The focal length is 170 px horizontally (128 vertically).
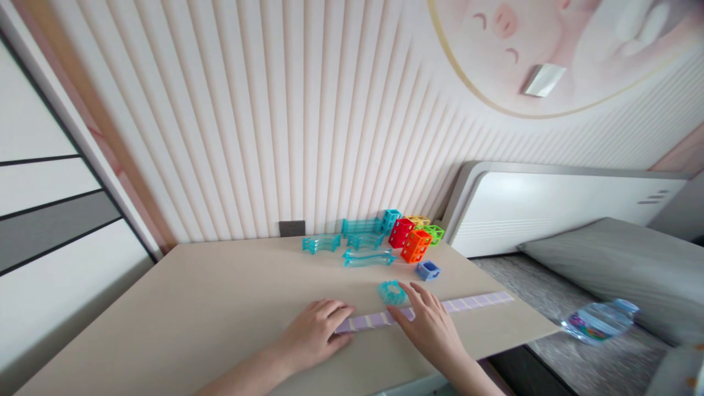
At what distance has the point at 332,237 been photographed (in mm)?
556

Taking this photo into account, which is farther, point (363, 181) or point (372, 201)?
point (372, 201)

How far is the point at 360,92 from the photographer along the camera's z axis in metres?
0.423

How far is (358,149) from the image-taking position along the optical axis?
50.8 centimetres

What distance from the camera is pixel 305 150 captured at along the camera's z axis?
47.9cm

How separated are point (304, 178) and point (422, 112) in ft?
1.387

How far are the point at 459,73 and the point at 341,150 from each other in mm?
403

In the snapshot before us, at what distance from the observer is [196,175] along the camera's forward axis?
0.457 metres

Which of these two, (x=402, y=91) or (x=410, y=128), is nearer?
(x=402, y=91)

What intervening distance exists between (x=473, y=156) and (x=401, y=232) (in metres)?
0.444

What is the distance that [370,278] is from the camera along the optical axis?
0.479 m

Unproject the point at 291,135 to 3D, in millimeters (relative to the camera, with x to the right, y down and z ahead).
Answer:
(-145, -198, 449)

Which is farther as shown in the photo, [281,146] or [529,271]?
[529,271]

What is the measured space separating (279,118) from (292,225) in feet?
1.466

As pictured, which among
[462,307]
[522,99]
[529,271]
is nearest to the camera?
[462,307]

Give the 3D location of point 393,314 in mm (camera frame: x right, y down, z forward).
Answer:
(96, 329, 348)

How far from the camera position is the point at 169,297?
0.461 meters

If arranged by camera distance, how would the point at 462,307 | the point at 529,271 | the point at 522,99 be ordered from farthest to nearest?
the point at 529,271, the point at 522,99, the point at 462,307

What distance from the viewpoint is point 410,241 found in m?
0.541

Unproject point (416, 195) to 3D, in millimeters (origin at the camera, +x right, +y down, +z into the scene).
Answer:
(270, 13, 668)

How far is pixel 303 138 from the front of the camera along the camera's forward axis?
459mm

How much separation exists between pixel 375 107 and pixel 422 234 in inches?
19.37

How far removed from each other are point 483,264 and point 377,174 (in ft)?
2.646
